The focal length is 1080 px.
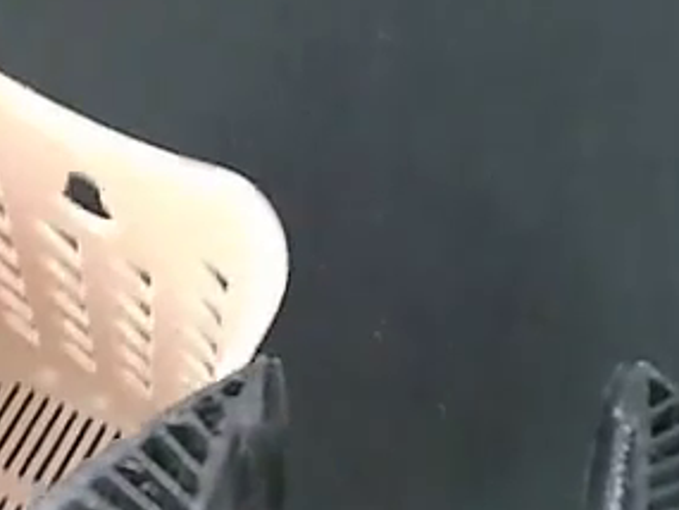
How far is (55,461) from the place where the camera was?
29.5 cm

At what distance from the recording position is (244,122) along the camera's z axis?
0.34 metres

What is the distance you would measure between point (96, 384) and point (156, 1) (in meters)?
0.13

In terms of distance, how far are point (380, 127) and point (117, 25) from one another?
0.09 metres

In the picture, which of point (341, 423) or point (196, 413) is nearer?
point (196, 413)

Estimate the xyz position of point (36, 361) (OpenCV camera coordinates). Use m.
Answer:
(-0.082, 0.029, 0.295)

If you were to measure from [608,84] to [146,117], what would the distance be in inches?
5.98

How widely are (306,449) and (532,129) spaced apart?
0.13 meters

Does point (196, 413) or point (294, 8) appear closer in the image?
point (196, 413)

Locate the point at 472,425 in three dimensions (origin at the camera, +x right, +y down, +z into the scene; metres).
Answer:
(0.039, 0.050, 0.317)

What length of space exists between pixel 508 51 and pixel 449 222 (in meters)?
0.07

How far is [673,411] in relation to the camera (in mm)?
114

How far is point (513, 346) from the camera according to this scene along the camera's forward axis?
12.84 inches

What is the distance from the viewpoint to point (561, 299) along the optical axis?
13.09 inches

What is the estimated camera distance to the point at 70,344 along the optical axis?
0.27 meters

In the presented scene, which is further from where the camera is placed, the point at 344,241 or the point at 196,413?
the point at 344,241

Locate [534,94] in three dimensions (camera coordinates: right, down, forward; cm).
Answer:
(6.4, -5.3, 35.3)

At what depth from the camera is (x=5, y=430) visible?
297 millimetres

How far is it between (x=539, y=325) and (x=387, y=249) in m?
0.05

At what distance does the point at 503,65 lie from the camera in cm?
35.5

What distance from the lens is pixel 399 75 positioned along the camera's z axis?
34.9cm
